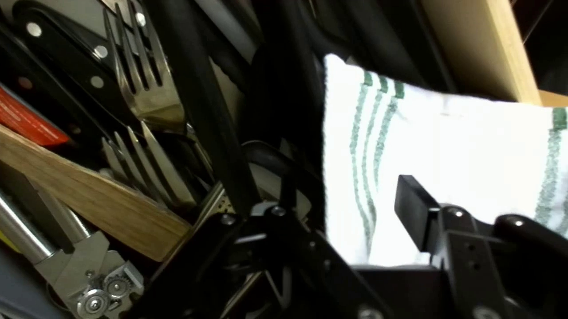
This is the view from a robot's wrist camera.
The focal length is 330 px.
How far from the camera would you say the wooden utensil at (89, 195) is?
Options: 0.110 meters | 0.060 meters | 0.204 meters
0.204 meters
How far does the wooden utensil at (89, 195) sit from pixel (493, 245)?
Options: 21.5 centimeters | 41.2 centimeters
21.5 centimeters
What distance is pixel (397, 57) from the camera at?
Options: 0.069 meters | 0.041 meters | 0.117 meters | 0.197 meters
0.197 meters
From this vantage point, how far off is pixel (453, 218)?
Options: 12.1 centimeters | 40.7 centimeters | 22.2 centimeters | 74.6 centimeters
12.1 centimeters
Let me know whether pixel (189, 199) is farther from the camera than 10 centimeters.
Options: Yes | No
Yes
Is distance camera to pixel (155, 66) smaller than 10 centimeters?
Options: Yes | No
No
